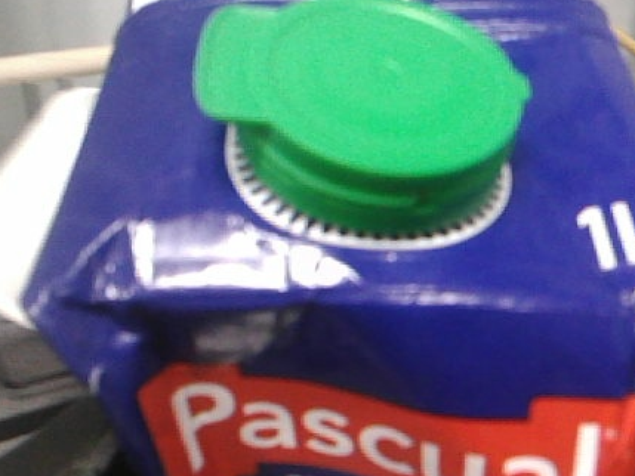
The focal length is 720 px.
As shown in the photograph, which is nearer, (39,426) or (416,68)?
(416,68)

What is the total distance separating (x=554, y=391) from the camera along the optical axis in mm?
62

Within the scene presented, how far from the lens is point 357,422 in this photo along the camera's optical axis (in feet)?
0.224

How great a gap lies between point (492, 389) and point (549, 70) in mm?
36

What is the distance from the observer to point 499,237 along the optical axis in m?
0.062

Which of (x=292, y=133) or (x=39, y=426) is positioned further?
(x=39, y=426)

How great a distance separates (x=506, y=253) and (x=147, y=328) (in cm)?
3.1

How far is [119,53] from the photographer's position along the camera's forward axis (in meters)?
0.084

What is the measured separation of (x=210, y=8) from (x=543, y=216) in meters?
0.047

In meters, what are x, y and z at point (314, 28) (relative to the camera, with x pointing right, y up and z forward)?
(0.000, 0.020, 0.068)

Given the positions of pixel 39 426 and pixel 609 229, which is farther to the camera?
pixel 39 426

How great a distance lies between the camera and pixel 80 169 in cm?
7.2

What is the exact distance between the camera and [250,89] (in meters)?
0.064

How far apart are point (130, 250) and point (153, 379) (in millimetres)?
12

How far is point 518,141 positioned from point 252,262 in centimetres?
2.9

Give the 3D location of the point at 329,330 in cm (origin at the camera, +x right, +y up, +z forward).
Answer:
(0.1, -0.8, 6.1)

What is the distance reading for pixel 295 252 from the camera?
6.2cm

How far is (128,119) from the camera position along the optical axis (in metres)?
0.076

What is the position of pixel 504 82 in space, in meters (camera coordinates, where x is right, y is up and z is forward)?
(0.017, 0.014, 0.064)

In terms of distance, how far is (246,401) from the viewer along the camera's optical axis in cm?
6.9
